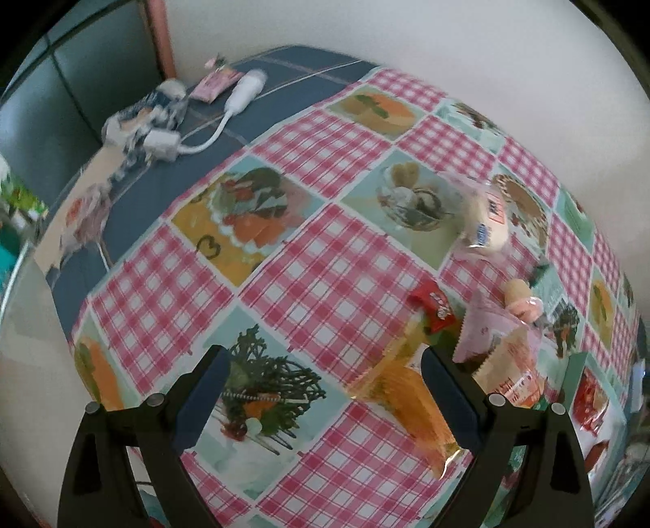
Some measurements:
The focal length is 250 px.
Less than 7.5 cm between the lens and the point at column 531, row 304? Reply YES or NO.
NO

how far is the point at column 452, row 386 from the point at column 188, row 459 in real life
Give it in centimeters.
Straight line: 19.7 cm.

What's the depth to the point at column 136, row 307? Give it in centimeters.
18.5 cm or so.

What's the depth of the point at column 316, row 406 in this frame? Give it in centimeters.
It's 16.9 cm away.

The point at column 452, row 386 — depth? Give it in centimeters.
The camera is 7.7 cm from the point at column 452, row 386.

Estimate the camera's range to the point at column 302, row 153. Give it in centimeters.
I'd say 25.6 cm.

